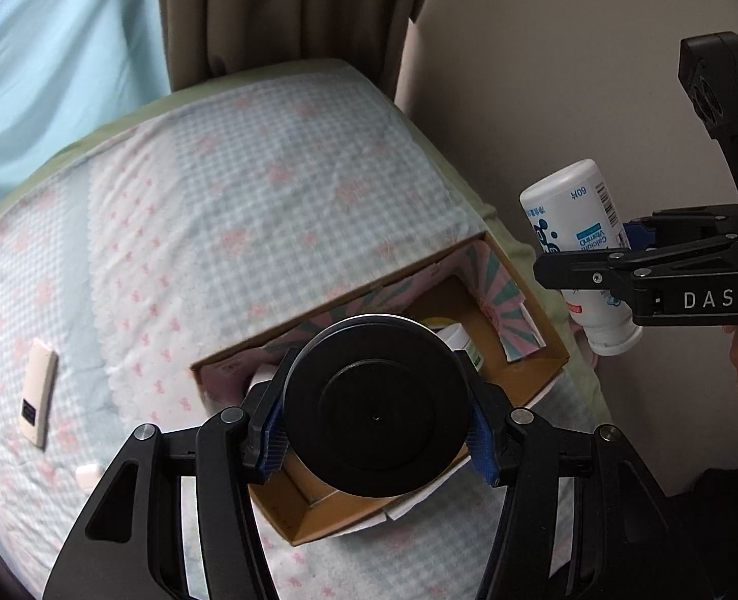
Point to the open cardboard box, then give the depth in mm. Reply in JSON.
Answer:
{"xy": [542, 334], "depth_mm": 294}

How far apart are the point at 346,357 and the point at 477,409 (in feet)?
0.129

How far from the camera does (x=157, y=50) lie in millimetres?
458

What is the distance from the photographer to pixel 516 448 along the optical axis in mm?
65

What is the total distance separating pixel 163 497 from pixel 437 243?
0.402 meters

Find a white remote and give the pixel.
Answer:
[37, 391]

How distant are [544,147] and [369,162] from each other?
12.94 inches

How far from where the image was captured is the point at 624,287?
0.307 ft

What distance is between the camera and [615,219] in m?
0.114

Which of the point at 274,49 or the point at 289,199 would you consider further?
the point at 274,49

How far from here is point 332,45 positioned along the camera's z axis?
1.928 ft

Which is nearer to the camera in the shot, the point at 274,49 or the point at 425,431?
the point at 425,431

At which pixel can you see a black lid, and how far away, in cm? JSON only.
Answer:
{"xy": [376, 408], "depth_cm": 7.2}

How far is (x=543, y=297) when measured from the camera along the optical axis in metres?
0.423

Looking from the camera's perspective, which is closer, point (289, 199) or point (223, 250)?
point (223, 250)

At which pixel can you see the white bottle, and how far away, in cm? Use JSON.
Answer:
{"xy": [572, 220], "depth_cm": 12.0}

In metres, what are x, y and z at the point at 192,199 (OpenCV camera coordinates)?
(-0.254, -0.139, 0.381)

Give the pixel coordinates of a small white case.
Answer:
[89, 473]

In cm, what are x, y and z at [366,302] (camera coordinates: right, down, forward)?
(-0.3, 0.2, 29.5)

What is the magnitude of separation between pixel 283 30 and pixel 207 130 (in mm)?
330

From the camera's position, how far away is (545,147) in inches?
18.01

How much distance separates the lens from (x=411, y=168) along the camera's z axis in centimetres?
45.7
